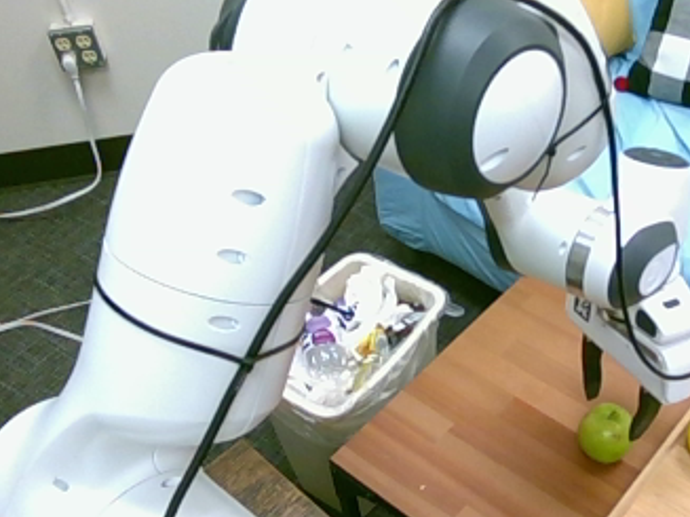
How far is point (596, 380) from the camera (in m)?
1.041
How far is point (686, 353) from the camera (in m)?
0.873
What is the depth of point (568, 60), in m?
0.527
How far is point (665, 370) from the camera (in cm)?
87.5
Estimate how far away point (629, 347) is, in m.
0.933
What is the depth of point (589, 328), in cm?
99.8
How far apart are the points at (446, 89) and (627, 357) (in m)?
0.596
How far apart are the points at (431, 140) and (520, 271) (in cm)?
44.1
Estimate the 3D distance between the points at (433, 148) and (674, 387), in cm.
54.9
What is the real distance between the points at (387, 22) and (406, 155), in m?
0.066
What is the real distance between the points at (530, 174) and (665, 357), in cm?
34.0
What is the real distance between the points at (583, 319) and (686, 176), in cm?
24.2
